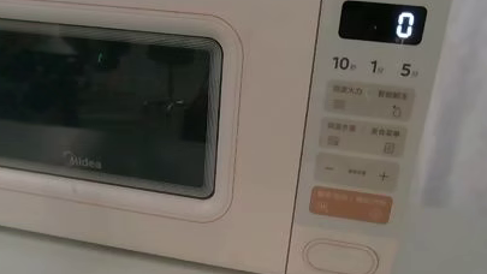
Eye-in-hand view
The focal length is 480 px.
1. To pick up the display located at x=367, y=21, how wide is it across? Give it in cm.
Around 2.2 cm across.
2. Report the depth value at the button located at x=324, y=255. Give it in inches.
14.5 in or so.
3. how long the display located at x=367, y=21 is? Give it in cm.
I make the display located at x=367, y=21 about 5.1 cm.
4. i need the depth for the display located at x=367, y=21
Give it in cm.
30.0 cm or so.
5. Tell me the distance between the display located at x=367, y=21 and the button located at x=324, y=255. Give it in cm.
That's roughly 17.4 cm.
